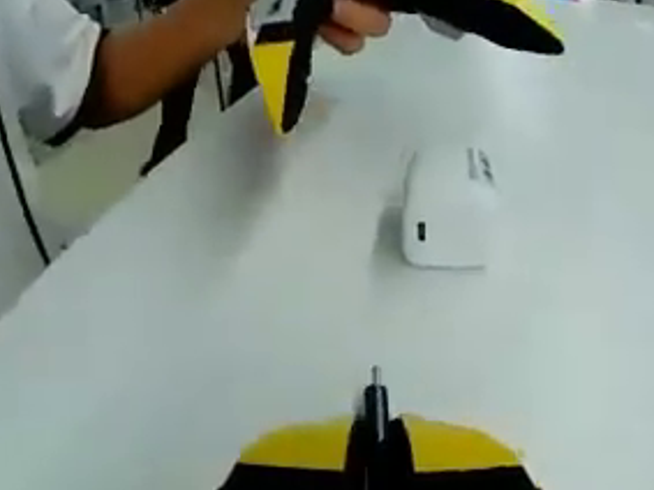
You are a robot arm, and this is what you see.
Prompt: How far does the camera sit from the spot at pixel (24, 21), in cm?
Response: 33

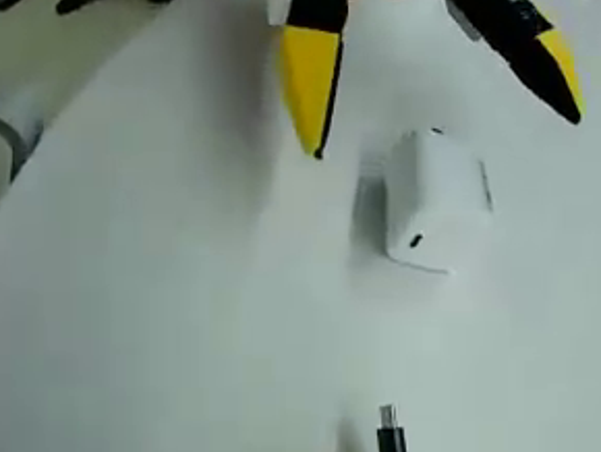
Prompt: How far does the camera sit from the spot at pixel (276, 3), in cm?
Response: 17

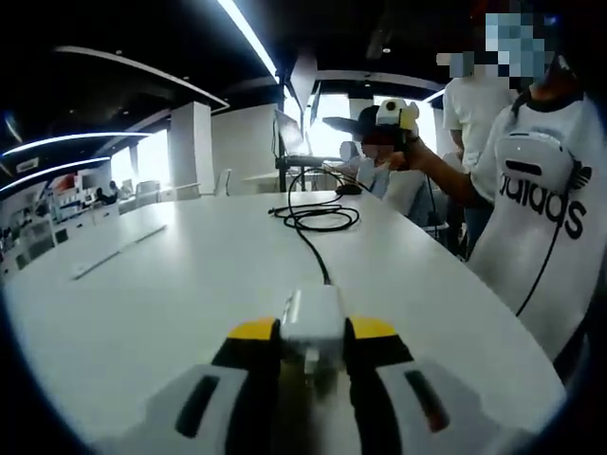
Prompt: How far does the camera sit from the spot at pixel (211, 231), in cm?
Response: 37

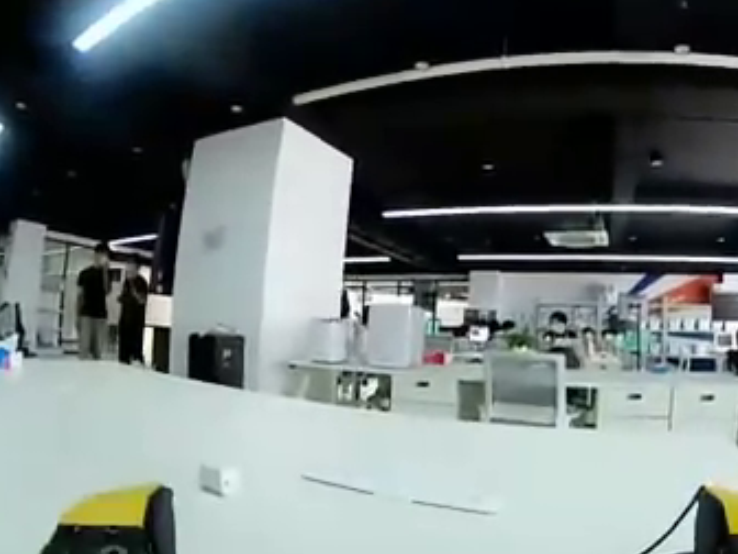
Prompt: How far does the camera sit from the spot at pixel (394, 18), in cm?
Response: 261

